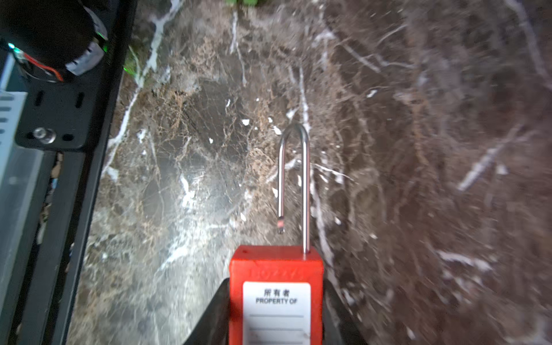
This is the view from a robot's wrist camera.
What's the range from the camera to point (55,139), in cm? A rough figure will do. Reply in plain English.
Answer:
The distance between the lens and point (55,139) is 18 cm.
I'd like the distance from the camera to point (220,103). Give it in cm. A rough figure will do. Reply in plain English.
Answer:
The distance from the camera to point (220,103) is 19 cm.
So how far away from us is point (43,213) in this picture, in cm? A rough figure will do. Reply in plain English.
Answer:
From the viewpoint of this photo, point (43,213) is 18 cm away.
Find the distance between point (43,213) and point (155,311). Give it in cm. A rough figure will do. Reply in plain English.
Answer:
The real-world distance between point (43,213) and point (155,311) is approximately 14 cm.
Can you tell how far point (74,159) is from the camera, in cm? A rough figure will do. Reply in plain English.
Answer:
Point (74,159) is at a depth of 18 cm.
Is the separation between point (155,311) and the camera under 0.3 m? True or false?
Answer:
true
